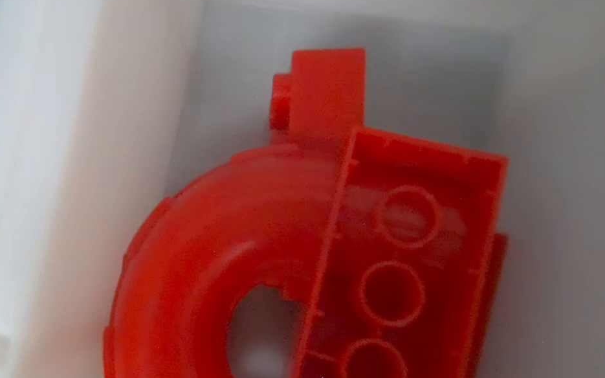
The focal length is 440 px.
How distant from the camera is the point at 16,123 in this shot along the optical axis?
0.074 metres

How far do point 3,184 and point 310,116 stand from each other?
78 mm

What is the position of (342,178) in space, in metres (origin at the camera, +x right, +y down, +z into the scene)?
(0.007, -0.002, 0.101)

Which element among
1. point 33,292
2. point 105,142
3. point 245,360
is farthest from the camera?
point 245,360

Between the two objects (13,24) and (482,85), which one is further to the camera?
(482,85)

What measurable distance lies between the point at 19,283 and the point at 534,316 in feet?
0.348

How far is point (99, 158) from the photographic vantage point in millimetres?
92

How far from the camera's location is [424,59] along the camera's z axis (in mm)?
164

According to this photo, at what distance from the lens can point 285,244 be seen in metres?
0.106

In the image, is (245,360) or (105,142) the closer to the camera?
(105,142)

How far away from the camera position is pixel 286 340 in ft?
0.473

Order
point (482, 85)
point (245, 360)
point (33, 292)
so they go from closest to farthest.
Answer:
1. point (33, 292)
2. point (245, 360)
3. point (482, 85)

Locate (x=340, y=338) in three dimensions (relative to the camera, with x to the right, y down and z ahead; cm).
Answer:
(0.8, 3.1, 9.9)

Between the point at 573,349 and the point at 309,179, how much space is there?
0.188 ft

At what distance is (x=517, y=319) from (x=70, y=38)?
0.111 metres

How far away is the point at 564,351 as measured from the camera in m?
0.095

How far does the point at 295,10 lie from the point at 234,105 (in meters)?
0.035

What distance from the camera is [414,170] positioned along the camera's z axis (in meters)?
0.107

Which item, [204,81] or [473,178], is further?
[204,81]

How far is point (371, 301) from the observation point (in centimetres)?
10.3

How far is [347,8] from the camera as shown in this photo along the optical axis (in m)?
0.159

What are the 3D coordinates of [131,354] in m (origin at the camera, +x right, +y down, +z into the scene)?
(-0.039, 0.036, 0.091)
